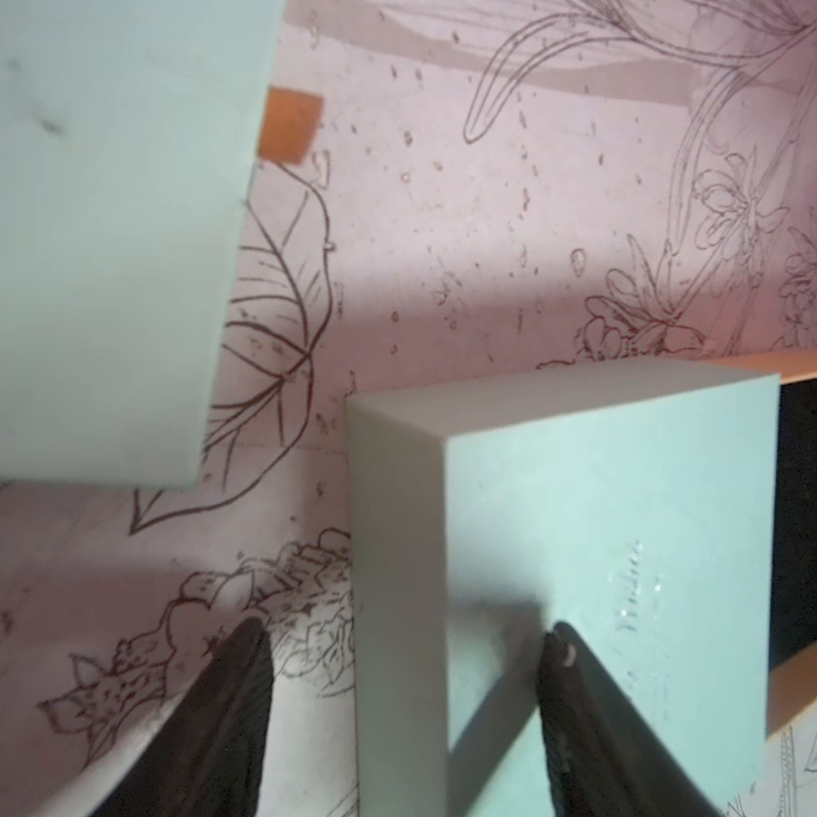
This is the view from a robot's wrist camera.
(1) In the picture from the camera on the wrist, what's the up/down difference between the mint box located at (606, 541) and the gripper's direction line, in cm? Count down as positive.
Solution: -1.4
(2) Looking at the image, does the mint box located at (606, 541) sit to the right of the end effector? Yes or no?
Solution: Yes.
